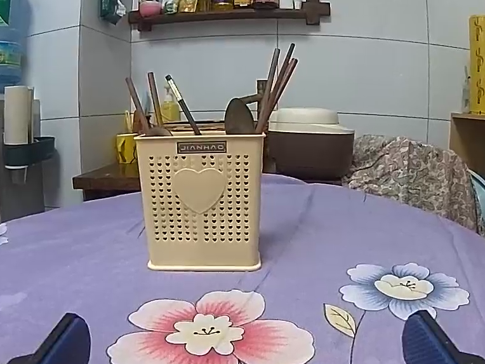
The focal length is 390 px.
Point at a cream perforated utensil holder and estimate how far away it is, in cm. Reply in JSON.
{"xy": [200, 182], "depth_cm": 42.0}
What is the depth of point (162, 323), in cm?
33.4
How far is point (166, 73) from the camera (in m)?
1.48
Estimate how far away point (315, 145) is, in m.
0.98
